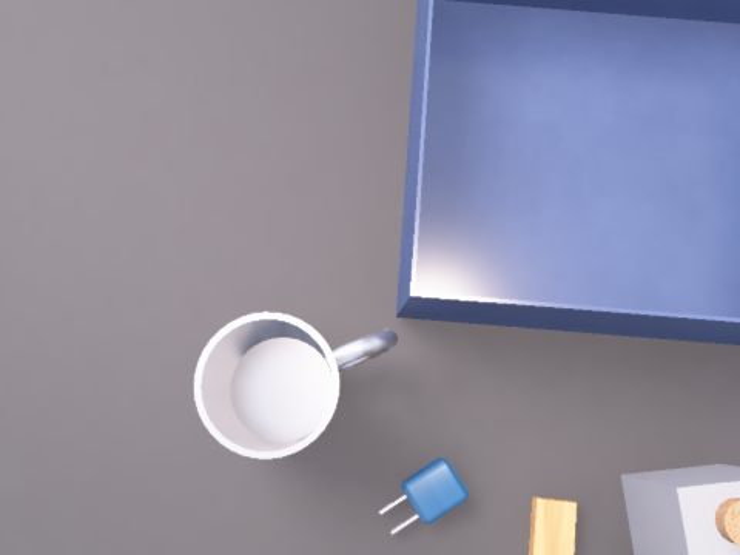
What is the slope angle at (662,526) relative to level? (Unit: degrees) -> Around 90 deg
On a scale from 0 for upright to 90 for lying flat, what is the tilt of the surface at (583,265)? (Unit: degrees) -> Around 90 deg
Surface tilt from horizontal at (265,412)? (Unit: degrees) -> Around 0 deg
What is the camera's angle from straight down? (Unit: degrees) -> Around 11 deg
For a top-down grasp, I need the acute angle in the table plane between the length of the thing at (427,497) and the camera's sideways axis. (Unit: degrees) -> Around 32 deg
